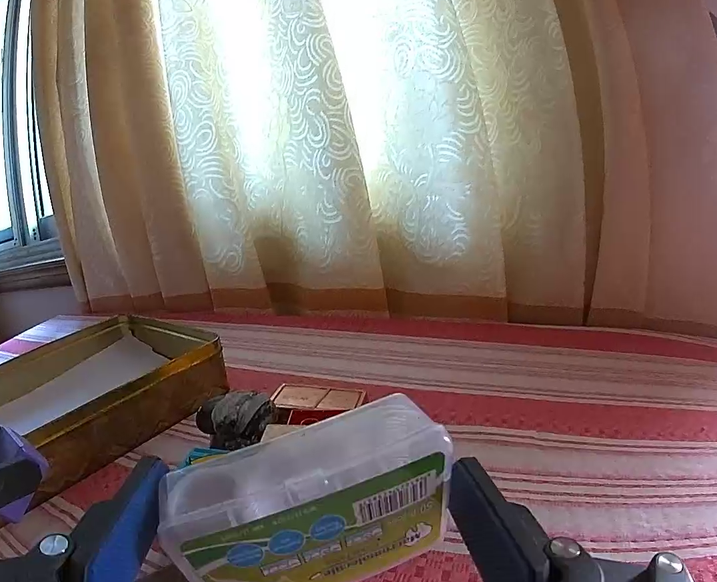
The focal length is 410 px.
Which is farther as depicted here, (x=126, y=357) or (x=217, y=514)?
(x=126, y=357)

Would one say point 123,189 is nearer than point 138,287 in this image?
Yes

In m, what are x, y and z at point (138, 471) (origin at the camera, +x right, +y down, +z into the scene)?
(-0.057, 0.046, 0.088)

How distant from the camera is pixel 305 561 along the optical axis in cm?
9.0

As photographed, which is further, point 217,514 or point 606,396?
point 606,396

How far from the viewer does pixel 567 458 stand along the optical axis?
24.2 cm

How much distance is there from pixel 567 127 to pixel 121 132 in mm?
599

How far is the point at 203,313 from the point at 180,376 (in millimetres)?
295

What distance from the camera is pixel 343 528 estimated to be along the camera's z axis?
0.09m

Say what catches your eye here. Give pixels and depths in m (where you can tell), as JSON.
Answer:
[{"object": "purple block", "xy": [17, 508], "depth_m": 0.117}, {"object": "green label", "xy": [302, 511], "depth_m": 0.086}, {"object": "tin", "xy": [89, 397]}]

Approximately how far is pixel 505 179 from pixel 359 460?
444mm

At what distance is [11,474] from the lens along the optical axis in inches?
4.51

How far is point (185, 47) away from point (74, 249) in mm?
423

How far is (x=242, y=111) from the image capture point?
0.51 metres

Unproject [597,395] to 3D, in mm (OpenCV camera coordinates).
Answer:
(220, 84, 318)

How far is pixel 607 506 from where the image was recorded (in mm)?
192

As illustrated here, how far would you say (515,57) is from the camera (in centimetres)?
40.0

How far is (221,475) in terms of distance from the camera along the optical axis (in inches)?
3.61
